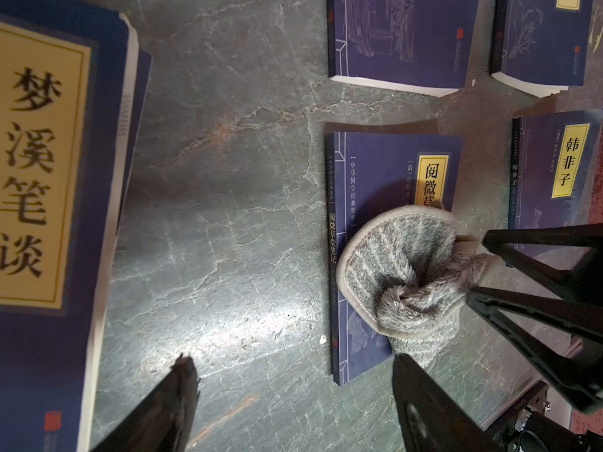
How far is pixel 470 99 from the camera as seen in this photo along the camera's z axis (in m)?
0.27

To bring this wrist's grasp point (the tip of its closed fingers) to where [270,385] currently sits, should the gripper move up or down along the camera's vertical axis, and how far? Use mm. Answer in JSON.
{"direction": "down", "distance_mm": 60}

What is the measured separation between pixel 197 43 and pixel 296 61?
0.06 metres

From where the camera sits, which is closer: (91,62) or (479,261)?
(91,62)

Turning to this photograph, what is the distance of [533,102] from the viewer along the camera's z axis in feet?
1.13

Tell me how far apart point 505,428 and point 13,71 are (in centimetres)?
62.1

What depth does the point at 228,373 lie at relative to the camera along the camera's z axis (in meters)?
0.17

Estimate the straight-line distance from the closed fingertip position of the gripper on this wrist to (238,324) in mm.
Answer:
83

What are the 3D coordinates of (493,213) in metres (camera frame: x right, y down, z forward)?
(0.239, -0.015, 0.324)

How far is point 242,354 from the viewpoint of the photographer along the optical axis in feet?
0.56

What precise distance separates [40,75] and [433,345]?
0.29 metres

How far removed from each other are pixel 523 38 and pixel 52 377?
1.514 ft

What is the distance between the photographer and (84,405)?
0.10 metres

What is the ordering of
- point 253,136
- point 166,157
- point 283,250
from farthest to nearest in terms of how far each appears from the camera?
1. point 283,250
2. point 253,136
3. point 166,157

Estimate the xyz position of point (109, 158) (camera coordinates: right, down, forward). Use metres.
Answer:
(-0.073, -0.024, 0.094)

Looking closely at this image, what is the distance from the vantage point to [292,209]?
0.18 m

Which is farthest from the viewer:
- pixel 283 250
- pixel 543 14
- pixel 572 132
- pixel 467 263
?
pixel 572 132

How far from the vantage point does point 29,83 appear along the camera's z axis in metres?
0.09

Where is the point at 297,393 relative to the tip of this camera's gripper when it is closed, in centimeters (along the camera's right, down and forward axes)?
(-0.1, 7.3, 10.4)

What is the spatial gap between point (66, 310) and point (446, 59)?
290 mm

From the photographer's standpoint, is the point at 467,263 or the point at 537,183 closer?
the point at 467,263

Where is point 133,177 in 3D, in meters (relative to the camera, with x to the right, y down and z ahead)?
(-0.087, -0.024, 0.128)

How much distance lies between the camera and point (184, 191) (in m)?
0.14

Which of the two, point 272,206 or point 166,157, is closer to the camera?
point 166,157

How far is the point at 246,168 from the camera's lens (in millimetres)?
159

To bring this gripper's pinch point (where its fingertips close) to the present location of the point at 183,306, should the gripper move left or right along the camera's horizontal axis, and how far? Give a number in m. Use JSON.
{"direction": "left", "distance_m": 0.068}

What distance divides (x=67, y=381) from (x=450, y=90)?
12.19 inches
